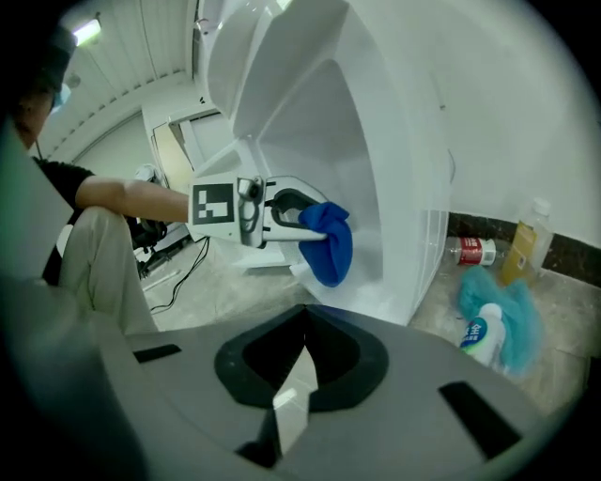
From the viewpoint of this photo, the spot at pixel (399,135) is 3.0 inches away.
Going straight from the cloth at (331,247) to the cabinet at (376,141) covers 5.6 inches.
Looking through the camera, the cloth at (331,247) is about 7.9 inches away.
